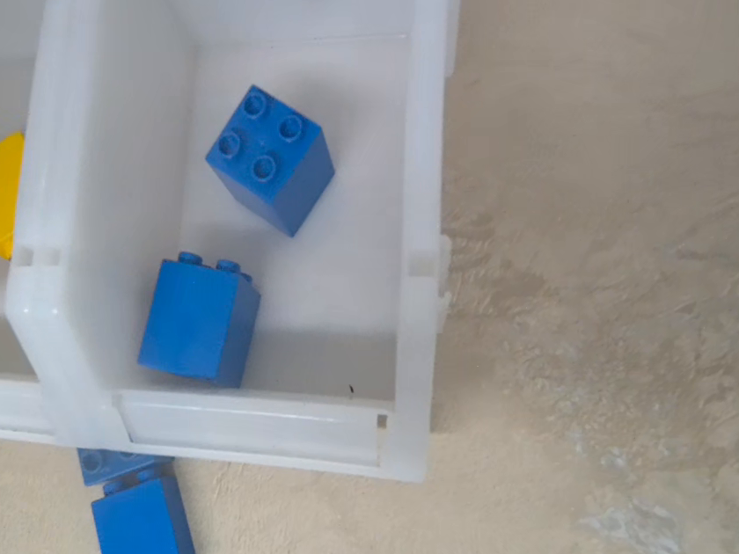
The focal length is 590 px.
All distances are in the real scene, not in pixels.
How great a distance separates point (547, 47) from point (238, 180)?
0.446 feet

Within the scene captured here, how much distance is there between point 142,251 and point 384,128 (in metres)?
0.109

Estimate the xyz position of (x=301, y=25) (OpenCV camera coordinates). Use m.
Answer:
(-0.030, -0.097, 0.260)

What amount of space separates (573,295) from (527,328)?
0.066ft

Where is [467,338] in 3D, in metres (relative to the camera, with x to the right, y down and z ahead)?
(0.037, 0.024, 0.235)

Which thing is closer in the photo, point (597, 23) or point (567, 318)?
point (567, 318)

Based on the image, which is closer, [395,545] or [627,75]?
[395,545]

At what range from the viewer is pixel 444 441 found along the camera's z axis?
0.744 feet

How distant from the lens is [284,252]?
0.814 feet

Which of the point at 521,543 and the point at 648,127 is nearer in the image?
the point at 521,543

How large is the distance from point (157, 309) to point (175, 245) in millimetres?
43

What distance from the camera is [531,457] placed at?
0.223m

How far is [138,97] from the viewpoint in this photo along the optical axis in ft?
0.723

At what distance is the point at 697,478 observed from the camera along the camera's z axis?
0.711 feet

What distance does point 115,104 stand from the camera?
20.5cm

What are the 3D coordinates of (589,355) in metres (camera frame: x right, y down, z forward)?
(0.079, 0.029, 0.230)

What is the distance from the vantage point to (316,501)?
0.741 ft

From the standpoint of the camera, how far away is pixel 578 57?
25.8 cm

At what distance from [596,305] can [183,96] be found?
18.6cm

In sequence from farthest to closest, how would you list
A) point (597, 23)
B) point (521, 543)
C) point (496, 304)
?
point (597, 23)
point (496, 304)
point (521, 543)

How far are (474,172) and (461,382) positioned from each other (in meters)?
0.079

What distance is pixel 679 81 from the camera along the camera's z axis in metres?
0.251

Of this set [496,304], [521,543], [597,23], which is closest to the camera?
[521,543]
